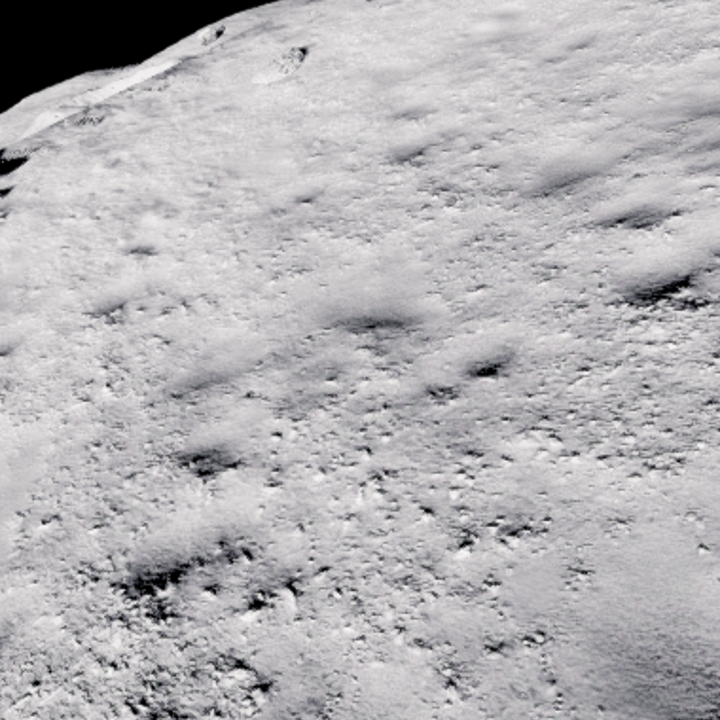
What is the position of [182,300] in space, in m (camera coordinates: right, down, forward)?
(-2.04, -0.67, 6.94)

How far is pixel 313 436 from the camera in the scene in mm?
4583

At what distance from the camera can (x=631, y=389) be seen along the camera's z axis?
3.92 meters

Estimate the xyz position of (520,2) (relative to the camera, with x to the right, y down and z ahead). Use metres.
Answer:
(2.45, -5.48, 9.84)

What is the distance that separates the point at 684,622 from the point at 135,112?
42.1 feet

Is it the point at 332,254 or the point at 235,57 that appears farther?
the point at 235,57

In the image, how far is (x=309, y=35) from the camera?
12.2 m

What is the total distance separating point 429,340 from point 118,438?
9.71ft

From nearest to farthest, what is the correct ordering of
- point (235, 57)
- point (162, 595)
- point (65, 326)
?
point (162, 595), point (65, 326), point (235, 57)

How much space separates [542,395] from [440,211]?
325 centimetres

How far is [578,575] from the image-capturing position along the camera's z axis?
10.0 feet

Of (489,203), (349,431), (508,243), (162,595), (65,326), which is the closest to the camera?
(162,595)

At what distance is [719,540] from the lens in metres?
2.94

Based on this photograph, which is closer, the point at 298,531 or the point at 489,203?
the point at 298,531

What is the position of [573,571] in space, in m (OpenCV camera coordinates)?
(1.09, 1.09, 3.08)

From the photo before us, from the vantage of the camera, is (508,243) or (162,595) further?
(508,243)

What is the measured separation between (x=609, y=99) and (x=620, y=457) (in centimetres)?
526

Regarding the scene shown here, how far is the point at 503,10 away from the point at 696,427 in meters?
8.60

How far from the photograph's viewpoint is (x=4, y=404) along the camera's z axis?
6.49 metres

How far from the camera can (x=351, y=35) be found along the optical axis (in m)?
11.4

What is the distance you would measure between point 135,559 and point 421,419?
7.46ft

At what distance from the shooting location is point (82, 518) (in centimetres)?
474

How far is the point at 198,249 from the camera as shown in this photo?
25.0ft
